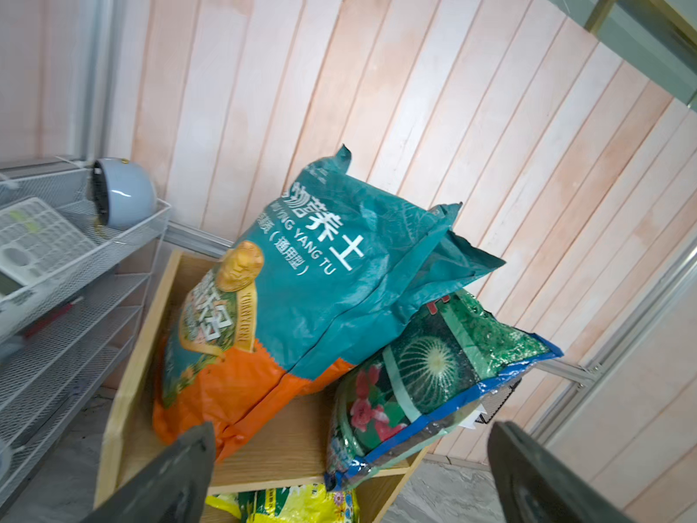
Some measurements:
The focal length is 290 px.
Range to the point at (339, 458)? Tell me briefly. Close to 29.0 centimeters.
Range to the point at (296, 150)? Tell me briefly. Close to 52.6 centimeters.
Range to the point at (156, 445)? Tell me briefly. Close to 26.7 centimeters.
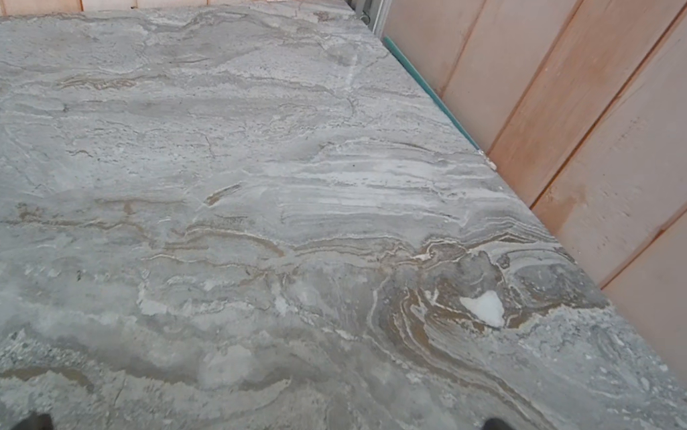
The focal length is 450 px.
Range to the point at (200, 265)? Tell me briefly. Close to 21.7 centimeters.
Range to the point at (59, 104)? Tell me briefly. Close to 26.7 centimeters.
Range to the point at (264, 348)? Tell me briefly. Close to 20.0 centimeters.
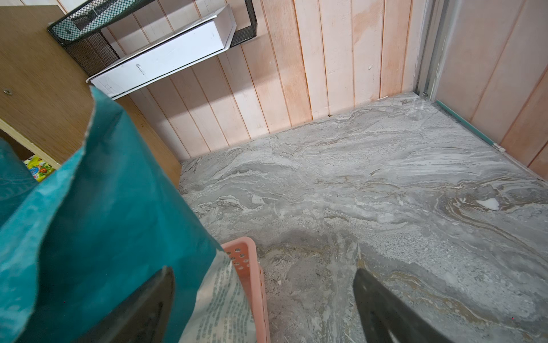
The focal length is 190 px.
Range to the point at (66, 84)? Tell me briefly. Close to 29.7 centimeters.
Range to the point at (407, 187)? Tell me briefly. Close to 32.6 centimeters.
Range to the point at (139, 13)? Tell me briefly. Close to 40.2 centimeters.
